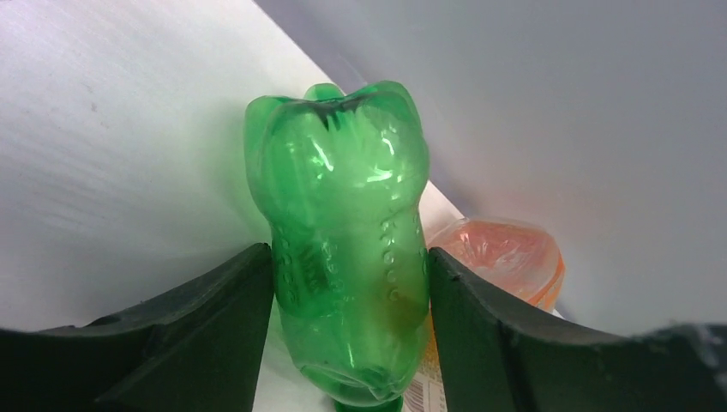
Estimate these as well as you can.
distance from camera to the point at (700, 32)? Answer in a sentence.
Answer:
From the viewpoint of this photo, the point at (700, 32) is 107 mm away.
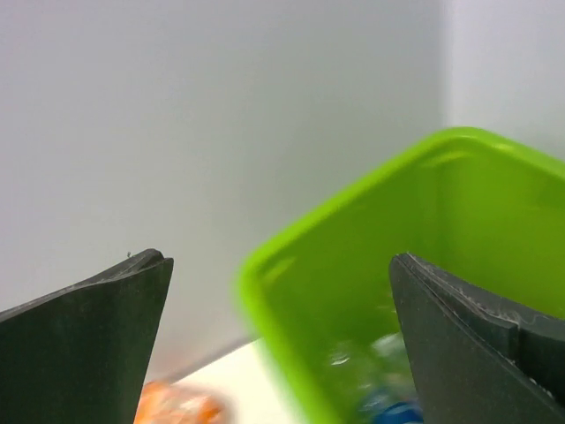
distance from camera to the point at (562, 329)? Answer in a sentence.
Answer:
From the viewpoint of this photo, the point at (562, 329) is 73 mm away.
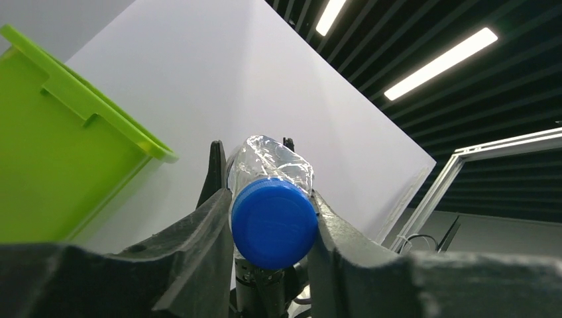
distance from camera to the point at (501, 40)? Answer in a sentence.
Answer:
From the viewpoint of this photo, the point at (501, 40) is 1812 mm away.
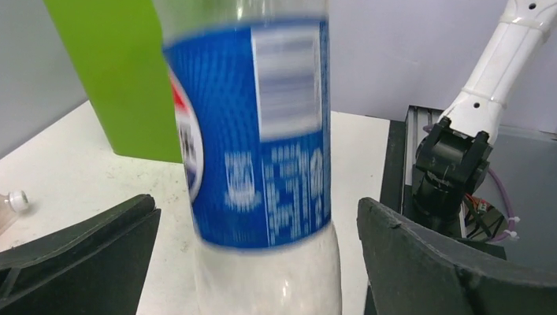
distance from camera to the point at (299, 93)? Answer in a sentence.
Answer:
From the viewpoint of this photo, the point at (299, 93) is 108 mm away.
